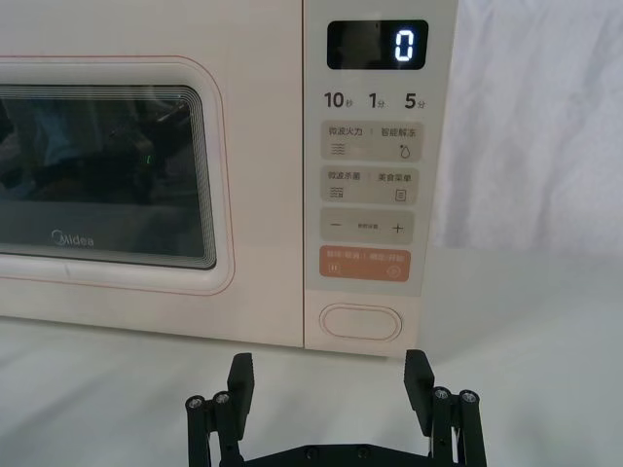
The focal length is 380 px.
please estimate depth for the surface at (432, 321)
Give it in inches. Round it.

~14 in

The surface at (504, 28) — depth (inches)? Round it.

~18 in

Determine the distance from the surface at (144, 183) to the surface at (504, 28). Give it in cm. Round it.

~45 cm

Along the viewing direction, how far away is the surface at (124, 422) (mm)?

~238 mm

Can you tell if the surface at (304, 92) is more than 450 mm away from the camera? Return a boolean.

False

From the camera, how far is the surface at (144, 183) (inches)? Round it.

~10 in

